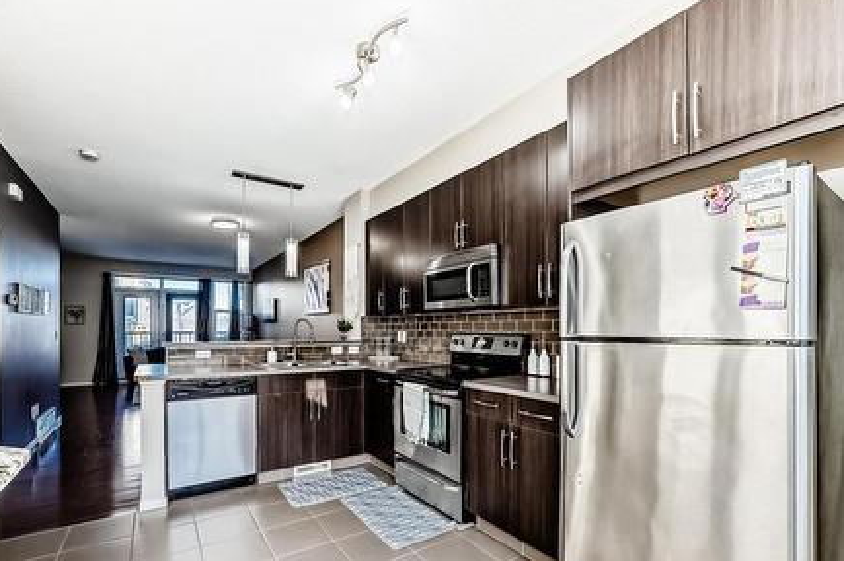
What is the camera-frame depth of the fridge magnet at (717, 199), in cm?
130.2
